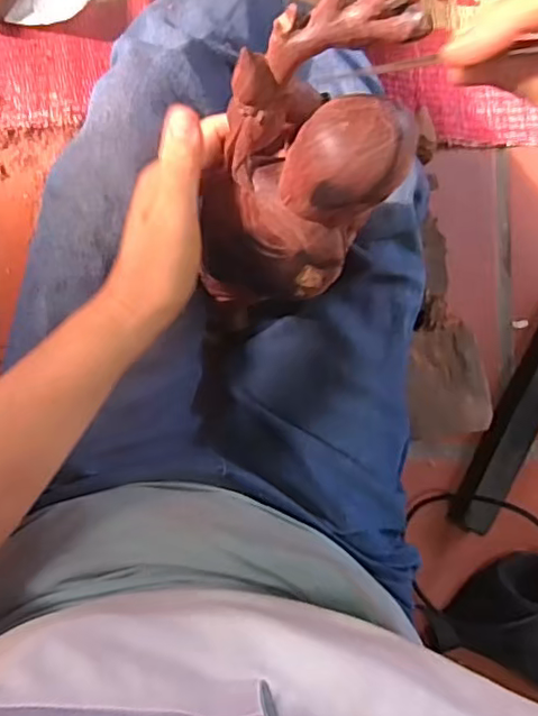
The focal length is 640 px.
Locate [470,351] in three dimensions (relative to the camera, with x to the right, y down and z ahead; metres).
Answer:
(0.182, -0.009, 0.620)

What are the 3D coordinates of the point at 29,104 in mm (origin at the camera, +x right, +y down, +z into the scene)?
(-245, -261, 613)

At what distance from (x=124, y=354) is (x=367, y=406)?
0.706 ft

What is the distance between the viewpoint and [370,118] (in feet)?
0.880

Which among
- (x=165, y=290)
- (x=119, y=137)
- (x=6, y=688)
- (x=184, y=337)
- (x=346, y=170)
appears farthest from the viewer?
(x=184, y=337)

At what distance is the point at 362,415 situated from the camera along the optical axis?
489 millimetres

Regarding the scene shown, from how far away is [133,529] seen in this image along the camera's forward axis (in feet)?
1.238

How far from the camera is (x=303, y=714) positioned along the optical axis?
0.264m

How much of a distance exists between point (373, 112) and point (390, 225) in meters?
0.236

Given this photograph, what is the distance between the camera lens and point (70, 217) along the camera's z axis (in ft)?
1.390

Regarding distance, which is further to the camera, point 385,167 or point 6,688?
point 385,167

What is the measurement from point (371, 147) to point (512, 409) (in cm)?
51.1

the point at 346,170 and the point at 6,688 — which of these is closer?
the point at 6,688

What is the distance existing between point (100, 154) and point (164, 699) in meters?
0.326

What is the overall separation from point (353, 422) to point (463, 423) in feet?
0.562

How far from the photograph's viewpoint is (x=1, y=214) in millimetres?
610

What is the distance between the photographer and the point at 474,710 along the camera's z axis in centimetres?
27.7

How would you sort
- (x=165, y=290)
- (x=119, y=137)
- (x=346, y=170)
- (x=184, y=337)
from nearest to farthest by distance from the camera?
1. (x=346, y=170)
2. (x=165, y=290)
3. (x=119, y=137)
4. (x=184, y=337)

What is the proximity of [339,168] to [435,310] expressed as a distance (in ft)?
1.217

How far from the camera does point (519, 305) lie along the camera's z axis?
76.8 centimetres

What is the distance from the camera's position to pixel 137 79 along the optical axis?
0.419 meters

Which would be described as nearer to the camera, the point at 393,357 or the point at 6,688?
the point at 6,688

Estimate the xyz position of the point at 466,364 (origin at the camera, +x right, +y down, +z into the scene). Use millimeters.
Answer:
(178, 2, 617)
